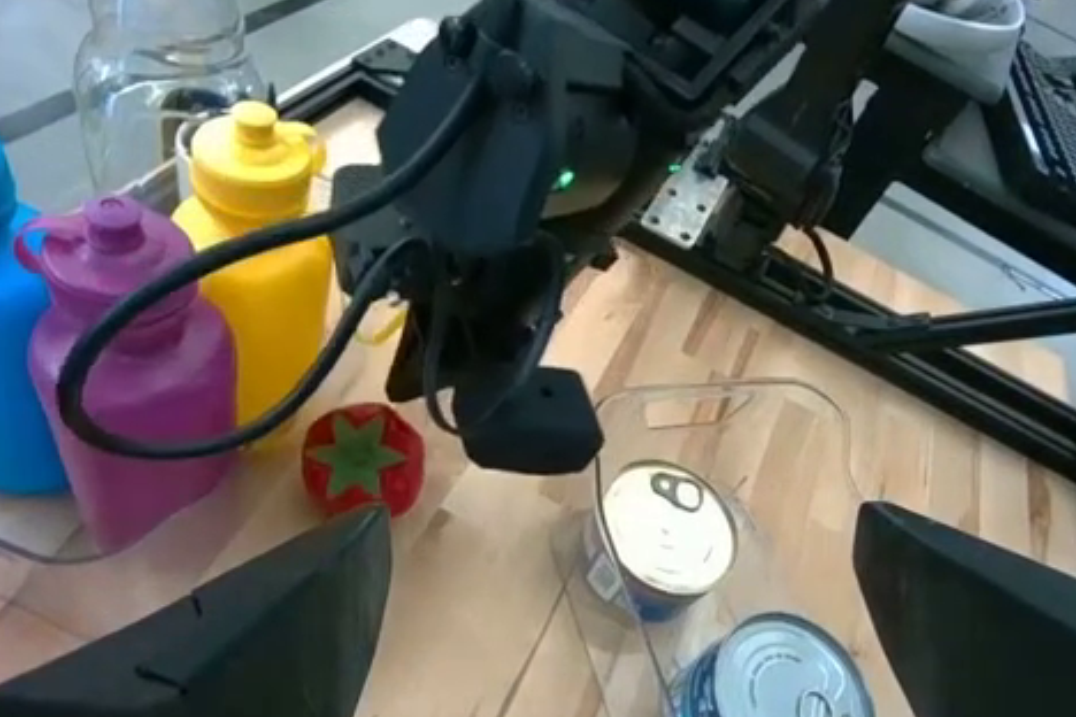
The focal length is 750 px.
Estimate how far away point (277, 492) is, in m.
0.413
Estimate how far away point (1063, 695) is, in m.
0.070
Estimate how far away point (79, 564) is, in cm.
35.9
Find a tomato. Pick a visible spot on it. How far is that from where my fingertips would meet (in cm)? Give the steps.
Where the fingertips would meet: at (631, 530), depth: about 11.0 cm
Tomato: at (364, 458), depth: about 38.5 cm
Forward = object depth - fingertip depth = 38.5 - 11.0 = 27.5 cm
Right of the fingertips: about -11.2 cm
Down from the fingertips: about 1.1 cm
Distance = sqrt(forward^2 + right^2 + down^2) = sqrt(27.5^2 + (-11.2)^2 + 1.1^2) = 29.7 cm
